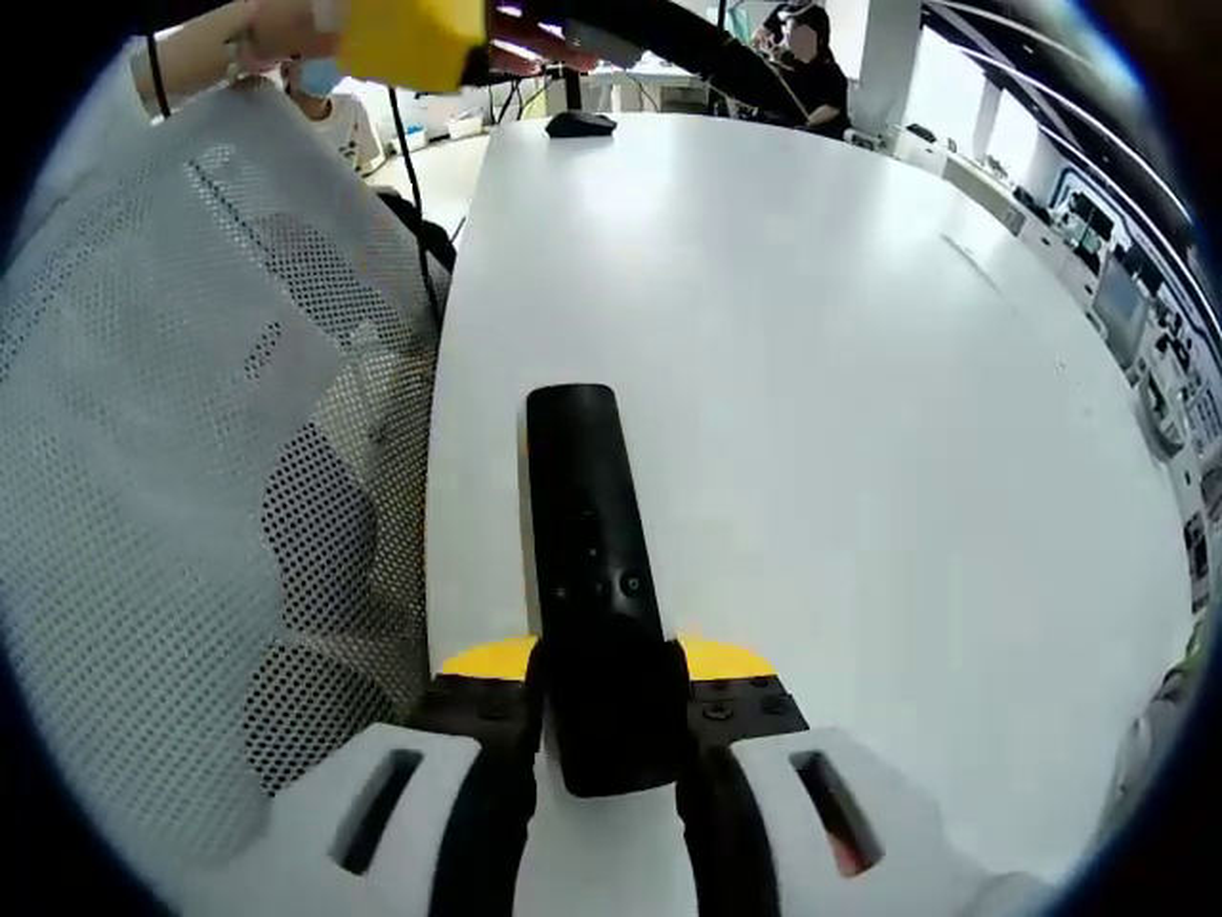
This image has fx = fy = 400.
Q1. How much jaw opening does the long black remote control at (613, 673) require in centimetres? Leave out the unit.
A1. 3.7

Q2. the depth at the long black remote control at (613, 673) in centimetres? Leave out the unit.
A2. 10.9

